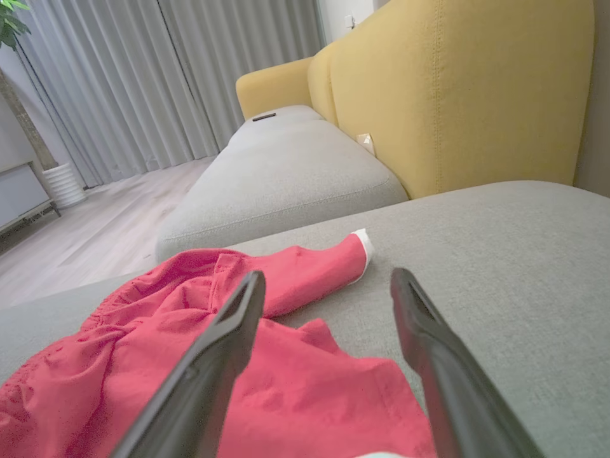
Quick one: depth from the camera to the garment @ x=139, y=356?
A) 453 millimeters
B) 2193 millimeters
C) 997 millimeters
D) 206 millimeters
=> D) 206 millimeters
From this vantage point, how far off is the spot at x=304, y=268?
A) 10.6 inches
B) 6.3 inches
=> A) 10.6 inches
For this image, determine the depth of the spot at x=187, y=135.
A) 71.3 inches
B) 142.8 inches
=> B) 142.8 inches
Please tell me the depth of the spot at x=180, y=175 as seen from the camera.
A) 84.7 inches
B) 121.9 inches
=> B) 121.9 inches
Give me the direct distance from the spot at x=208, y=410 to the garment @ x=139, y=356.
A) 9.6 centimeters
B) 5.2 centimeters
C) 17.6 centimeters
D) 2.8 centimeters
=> C) 17.6 centimeters
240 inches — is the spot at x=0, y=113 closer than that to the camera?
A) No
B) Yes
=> B) Yes
